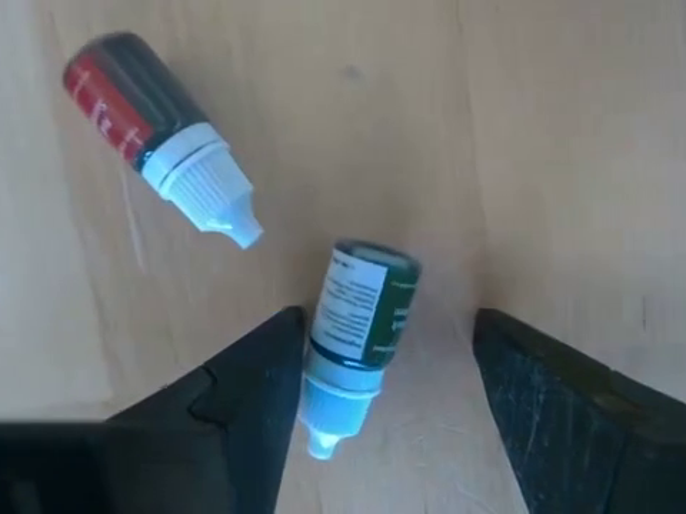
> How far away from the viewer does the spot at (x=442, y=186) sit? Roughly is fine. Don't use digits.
Ten centimetres
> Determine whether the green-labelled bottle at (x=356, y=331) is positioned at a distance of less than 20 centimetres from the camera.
Yes
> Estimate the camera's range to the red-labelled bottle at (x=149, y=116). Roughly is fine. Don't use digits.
Nine centimetres
